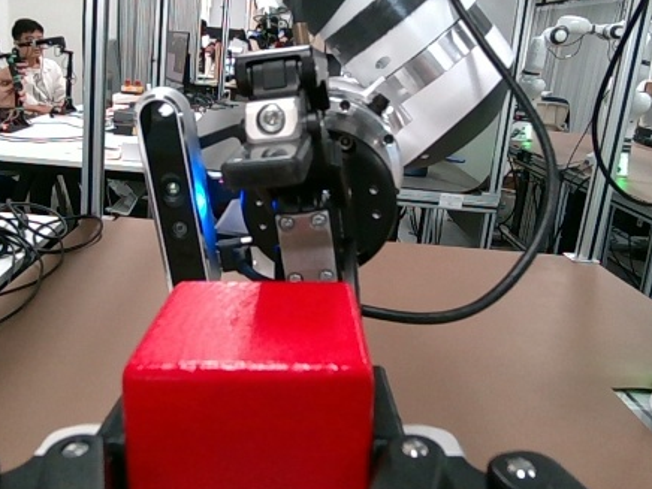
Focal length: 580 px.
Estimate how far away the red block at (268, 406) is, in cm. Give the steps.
Actual size ≈ 4.6 cm
Opposite edges: (124, 406), (373, 406)
Size in the image = 373 - 124 = 249 px
Depth = focal length * actual size / size in the image = 580 * 4.6 / 249 = 10.7 cm
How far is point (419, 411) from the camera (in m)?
0.739
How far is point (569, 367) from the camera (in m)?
0.885
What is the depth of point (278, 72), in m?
0.271
